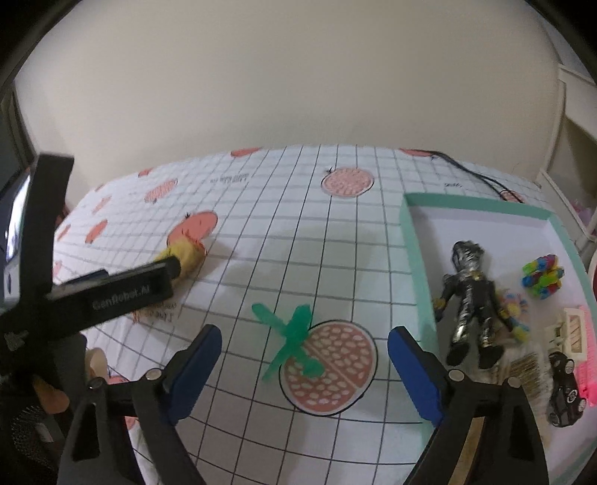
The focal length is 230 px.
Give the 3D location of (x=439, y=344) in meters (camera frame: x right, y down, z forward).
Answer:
(0.096, 0.057, 0.132)

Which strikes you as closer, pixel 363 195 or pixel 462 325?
pixel 462 325

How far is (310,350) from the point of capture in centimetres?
14.9

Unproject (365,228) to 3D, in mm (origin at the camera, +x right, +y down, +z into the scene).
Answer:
(61, -33, 212)

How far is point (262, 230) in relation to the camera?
23.0cm

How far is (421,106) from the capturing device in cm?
29.4

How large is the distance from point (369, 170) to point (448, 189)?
108mm

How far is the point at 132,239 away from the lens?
0.267 meters

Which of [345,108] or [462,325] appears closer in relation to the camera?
[462,325]

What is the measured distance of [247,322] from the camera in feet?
0.553

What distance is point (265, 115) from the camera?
37.5cm

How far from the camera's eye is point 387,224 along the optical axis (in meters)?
0.211

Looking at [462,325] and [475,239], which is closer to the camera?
[462,325]

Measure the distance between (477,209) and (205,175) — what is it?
1.276 feet

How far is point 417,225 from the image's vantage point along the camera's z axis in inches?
7.81

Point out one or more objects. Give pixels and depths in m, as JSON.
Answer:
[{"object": "mint-rimmed tray", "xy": [414, 261], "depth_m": 0.162}]

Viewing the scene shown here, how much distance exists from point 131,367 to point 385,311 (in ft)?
0.734

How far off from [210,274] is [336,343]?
129 millimetres
